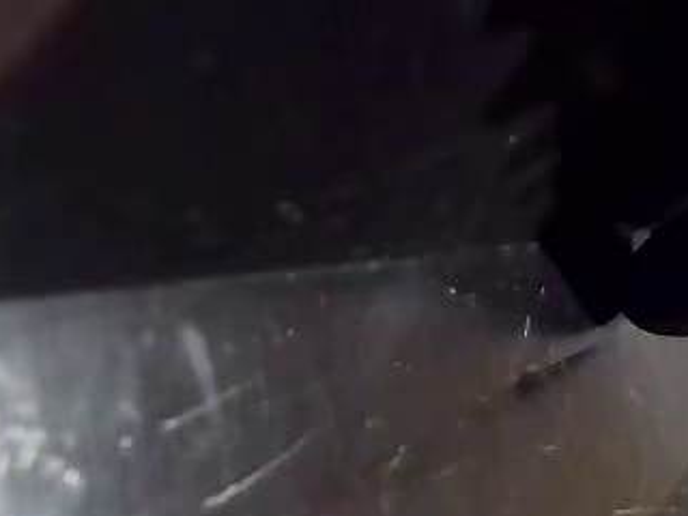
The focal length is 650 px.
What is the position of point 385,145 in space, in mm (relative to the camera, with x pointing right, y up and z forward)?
(5, 13, 77)

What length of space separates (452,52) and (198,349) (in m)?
0.042

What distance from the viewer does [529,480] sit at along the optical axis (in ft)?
0.291

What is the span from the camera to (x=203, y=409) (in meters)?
0.073

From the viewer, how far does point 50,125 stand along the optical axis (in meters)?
0.063

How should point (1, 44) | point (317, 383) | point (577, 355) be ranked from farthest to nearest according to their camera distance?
point (577, 355) → point (317, 383) → point (1, 44)

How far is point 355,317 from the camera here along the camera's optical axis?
0.088 m

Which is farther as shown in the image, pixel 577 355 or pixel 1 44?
pixel 577 355

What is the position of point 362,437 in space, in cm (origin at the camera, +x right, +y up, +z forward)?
(0.2, -2.3, 8.0)

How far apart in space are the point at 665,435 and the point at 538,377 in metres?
0.031

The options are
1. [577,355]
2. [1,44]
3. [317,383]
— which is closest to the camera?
[1,44]

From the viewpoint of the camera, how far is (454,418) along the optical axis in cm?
8.9

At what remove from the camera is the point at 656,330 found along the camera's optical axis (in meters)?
0.093

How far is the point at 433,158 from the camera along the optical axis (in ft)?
0.263

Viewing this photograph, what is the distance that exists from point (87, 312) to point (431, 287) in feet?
0.146

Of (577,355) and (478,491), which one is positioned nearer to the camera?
(478,491)

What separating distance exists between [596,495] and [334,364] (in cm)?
4.8

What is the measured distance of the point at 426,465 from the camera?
0.083 m

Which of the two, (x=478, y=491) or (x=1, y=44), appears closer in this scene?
(x=1, y=44)

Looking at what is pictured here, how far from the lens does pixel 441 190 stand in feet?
0.278

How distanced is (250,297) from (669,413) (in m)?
0.080

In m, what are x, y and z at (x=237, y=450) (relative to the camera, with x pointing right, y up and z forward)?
(-0.012, -0.021, 0.072)

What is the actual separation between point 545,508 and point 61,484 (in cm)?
6.2
